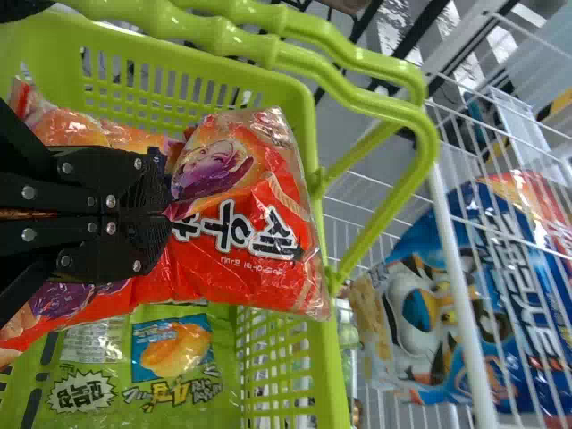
What's the camera's distance to the spot at pixel <492, 250>?

409 mm

For this image, is the spot at pixel <500, 382> less than 810 mm away from the camera? Write 1 for yes and 0 for no.

1

How far is the spot at pixel <487, 222> from where the picture was taken?

418 mm

Tell me how far into the scene the spot at pixel <534, 188> sits, measured from the camera.

442 mm

By how much does the camera's distance to the spot at pixel <517, 312> exceed its distance to the spot at pixel <477, 348>?

126 mm

I'm checking: the spot at pixel <512, 190> further than 270 mm from the camera? Write 1 for yes and 0 for no.

1

